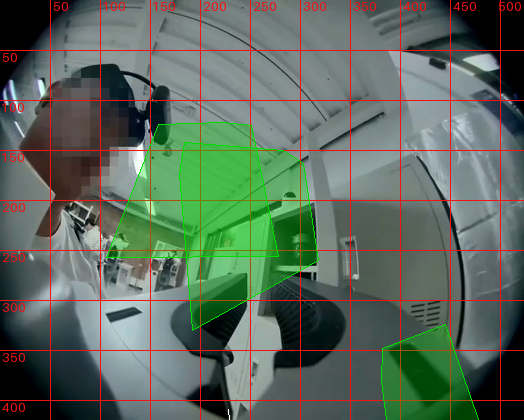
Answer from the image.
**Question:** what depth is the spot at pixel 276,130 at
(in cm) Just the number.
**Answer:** 119.0

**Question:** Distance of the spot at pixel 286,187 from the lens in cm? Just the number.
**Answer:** 132.9

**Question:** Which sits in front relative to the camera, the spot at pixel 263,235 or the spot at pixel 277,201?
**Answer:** spot at pixel 263,235

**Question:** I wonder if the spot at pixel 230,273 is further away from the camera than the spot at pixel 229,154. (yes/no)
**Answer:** no

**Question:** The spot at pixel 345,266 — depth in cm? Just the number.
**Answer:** 26.4

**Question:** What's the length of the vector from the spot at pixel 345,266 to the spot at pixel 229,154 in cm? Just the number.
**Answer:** 169.5

